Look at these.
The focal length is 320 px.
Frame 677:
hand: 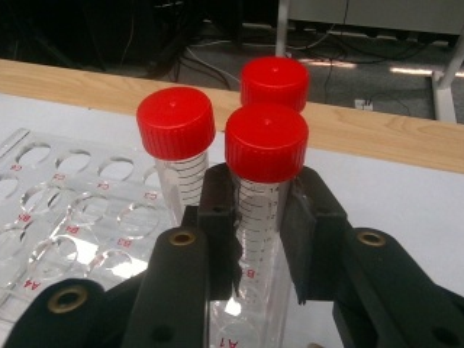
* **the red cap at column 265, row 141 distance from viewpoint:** 6.2 cm
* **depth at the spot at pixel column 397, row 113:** 132.8 cm
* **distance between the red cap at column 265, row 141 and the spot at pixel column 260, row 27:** 215.7 cm
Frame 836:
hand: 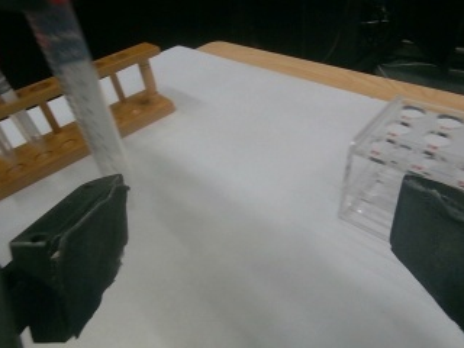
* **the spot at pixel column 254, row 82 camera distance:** 45.6 cm
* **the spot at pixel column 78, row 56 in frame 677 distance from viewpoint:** 138.7 cm
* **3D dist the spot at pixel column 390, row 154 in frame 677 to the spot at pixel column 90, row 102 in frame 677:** 31.9 cm
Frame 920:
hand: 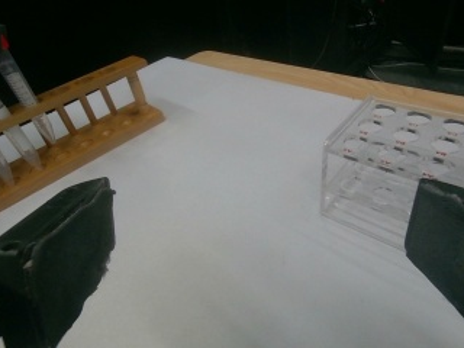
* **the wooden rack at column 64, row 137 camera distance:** 41.0 cm
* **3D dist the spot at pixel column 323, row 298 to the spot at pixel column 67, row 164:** 31.3 cm
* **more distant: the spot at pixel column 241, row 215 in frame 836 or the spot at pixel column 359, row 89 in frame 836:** the spot at pixel column 359, row 89 in frame 836
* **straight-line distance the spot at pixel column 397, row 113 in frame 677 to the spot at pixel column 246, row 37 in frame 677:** 102.6 cm
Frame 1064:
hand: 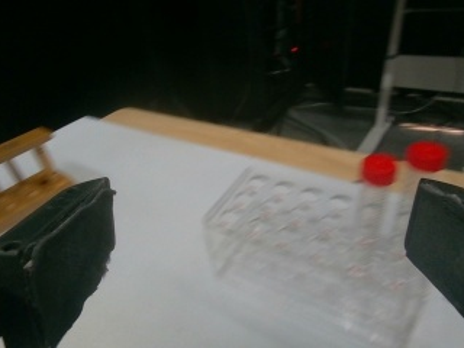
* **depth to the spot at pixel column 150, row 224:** 35.6 cm
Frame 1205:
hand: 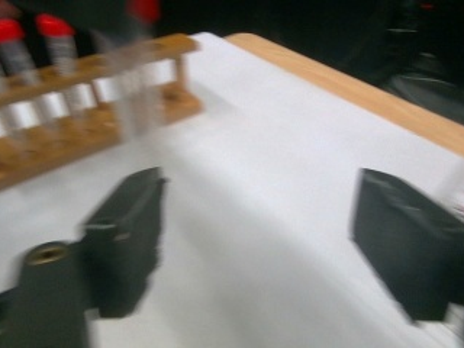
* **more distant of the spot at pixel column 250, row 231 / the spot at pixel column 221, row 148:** the spot at pixel column 221, row 148
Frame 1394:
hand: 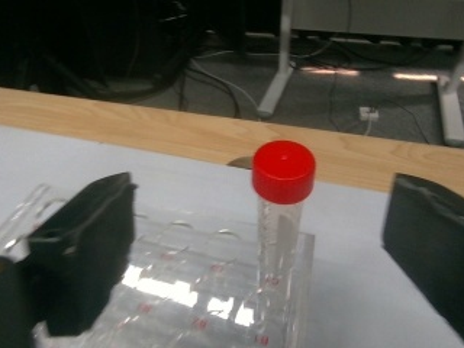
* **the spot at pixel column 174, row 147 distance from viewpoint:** 34.2 cm
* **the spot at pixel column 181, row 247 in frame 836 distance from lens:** 25.0 cm
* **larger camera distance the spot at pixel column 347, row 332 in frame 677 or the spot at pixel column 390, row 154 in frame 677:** the spot at pixel column 390, row 154 in frame 677
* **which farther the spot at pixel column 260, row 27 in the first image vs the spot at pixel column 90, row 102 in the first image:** the spot at pixel column 260, row 27 in the first image
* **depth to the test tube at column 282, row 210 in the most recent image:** 10.7 cm
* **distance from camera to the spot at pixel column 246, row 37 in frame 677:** 191.0 cm
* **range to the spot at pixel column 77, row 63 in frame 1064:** 129.7 cm
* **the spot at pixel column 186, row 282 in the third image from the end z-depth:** 28.7 cm
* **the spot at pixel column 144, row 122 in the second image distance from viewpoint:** 39.7 cm
